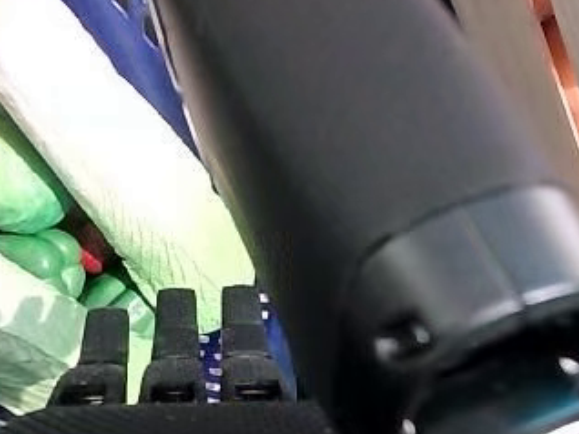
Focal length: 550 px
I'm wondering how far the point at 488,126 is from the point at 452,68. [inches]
It's about 0.4 in.
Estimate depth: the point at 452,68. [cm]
It's about 6.6 cm away.
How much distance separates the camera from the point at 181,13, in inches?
Roughly 3.3 in from the viewpoint.
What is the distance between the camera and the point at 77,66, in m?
About 0.322 m from the camera.
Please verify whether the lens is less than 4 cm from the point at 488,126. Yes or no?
no
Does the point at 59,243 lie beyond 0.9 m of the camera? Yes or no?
no
